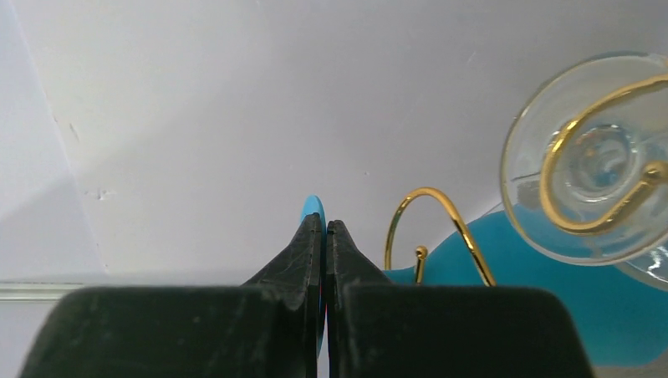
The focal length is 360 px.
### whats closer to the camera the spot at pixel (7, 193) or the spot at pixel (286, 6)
The spot at pixel (286, 6)

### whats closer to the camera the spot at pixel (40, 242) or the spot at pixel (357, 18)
The spot at pixel (357, 18)

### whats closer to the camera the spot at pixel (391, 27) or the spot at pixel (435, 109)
The spot at pixel (391, 27)

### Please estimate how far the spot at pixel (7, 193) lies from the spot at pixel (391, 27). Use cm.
50.7 centimetres

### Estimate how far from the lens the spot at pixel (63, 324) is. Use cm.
3.2 centimetres

